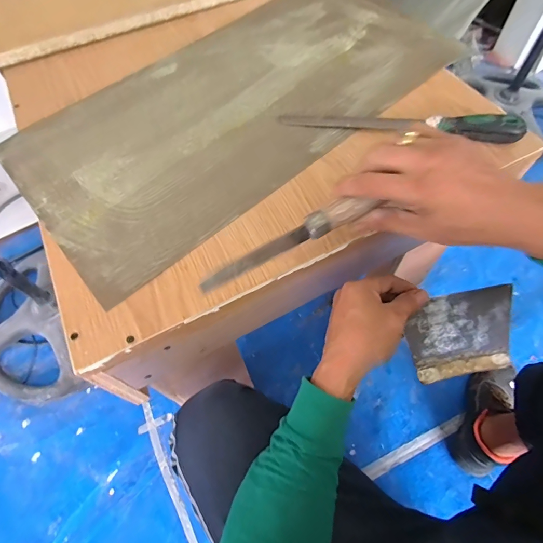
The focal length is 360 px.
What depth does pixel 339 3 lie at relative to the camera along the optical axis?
2.061ft

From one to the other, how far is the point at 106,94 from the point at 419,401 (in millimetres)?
935

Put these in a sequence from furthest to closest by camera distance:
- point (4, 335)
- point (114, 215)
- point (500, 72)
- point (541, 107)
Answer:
point (500, 72), point (541, 107), point (4, 335), point (114, 215)

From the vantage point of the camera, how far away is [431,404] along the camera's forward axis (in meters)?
0.895

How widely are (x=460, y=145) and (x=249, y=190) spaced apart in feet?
0.747

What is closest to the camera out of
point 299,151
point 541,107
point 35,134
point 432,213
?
point 432,213

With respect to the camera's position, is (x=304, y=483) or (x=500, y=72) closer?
(x=304, y=483)

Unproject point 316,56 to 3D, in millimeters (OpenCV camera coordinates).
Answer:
(71, -337, 558)

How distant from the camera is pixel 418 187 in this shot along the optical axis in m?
0.301

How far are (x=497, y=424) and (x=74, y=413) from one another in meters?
0.991

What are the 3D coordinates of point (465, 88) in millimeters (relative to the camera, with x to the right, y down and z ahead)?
(277, -261, 508)

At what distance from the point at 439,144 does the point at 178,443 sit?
416 mm

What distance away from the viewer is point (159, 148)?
0.479 m

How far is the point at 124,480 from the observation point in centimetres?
83.6

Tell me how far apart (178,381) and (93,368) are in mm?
245

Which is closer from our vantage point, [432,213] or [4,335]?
[432,213]

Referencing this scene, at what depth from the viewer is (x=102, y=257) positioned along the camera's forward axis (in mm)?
394

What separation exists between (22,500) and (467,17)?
2193 millimetres

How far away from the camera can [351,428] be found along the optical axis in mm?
870

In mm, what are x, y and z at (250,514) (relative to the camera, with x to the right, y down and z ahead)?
(-19, 227, 333)

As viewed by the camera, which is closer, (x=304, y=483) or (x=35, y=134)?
(x=304, y=483)

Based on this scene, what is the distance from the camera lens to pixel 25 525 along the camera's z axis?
80.2 cm

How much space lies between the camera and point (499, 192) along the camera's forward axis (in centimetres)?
30.6
